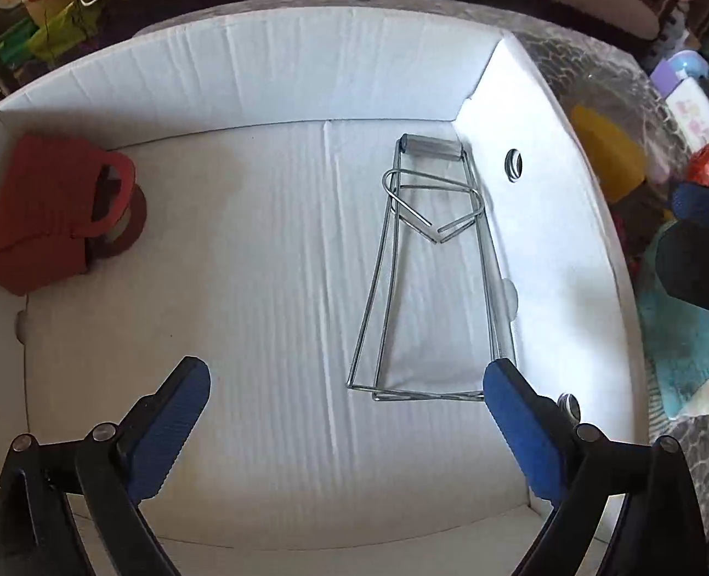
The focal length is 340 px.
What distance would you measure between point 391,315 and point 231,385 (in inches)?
4.07

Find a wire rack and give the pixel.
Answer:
(430, 262)

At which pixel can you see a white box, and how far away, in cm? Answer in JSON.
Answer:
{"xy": [249, 76], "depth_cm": 17.5}

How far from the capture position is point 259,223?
0.686 ft

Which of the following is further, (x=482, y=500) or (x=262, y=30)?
(x=482, y=500)

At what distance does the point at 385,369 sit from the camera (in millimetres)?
192

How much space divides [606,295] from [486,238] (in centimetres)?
11.0

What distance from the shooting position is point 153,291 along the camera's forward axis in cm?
19.3

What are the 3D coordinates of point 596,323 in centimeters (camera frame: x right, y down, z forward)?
(10.8, 1.8, 12.3)

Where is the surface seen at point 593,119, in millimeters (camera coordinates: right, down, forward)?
(195, -131, 197)

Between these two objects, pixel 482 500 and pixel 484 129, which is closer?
pixel 482 500

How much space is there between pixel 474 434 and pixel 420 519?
0.063 m

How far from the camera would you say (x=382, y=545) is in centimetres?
16.3

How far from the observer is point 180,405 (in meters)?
0.086

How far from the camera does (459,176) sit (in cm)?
22.7

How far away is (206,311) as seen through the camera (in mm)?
193

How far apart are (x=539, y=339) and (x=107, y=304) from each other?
0.896 feet

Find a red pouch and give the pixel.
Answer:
[46,213]

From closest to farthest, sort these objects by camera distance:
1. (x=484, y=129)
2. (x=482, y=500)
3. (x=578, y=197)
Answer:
(x=578, y=197) < (x=482, y=500) < (x=484, y=129)

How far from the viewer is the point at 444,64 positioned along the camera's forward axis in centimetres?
17.9
